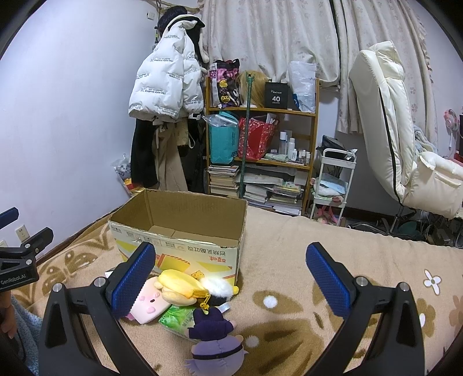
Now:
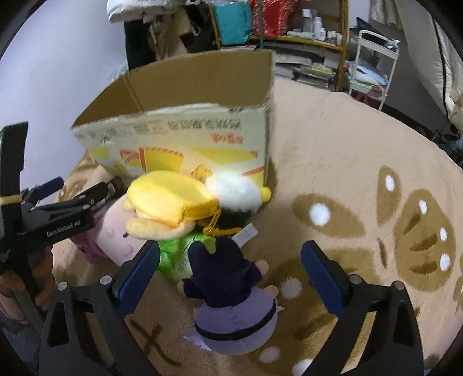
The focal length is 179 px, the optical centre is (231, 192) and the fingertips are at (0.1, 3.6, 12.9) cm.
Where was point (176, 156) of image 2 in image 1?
[186, 263]
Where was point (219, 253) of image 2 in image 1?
[210, 314]
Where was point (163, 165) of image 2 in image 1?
[174, 266]
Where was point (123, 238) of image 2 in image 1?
[150, 302]
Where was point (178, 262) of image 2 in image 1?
[183, 321]
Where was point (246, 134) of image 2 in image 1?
[227, 258]
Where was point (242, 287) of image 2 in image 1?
[224, 330]
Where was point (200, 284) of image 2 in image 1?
[199, 328]
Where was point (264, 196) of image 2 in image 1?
[234, 291]
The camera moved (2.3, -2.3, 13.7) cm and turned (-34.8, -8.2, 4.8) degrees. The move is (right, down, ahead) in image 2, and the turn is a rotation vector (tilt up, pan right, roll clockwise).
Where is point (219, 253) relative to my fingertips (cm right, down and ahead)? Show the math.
In image 1: (210, 314)
Lens distortion: too large to triangulate
Depth by eye ≈ 12.5 cm
Right of the camera ≈ -0.9 cm
Down from the camera ≈ 4.4 cm
From the fingertips = (right, down, depth) - fingertips = (-0.9, 4.4, 12.5) - (0.1, 3.6, 12.9) = (-1.0, 0.8, -0.4) cm
Would closing now pinch that exact spot? yes
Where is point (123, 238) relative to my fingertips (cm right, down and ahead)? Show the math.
In image 1: (150, 302)
Lens distortion: noticeable, but triangulation still works here
Without the rotation = (150, 302) rotated by (34.8, 8.2, -4.8) degrees = (193, 184)
Shift in x = 193 - 123 = 70 px
Pixels from centre = 193 - 231 = -38 px
Depth = (focal length * move right - pixels from centre * move ahead) / shift = (179 * 2.3 - (-38) * 13.7) / 70 = (411.7 - (-520.6)) / 70 = 932.3 / 70 = 13.3 cm
Right of the camera ≈ -9.4 cm
Down from the camera ≈ 4.1 cm
From the fingertips = (right, down, depth) - fingertips = (-9.4, 4.1, 13.3) - (0.1, 3.6, 12.9) = (-9.5, 0.5, 0.4) cm
Would closing now pinch that exact spot? no
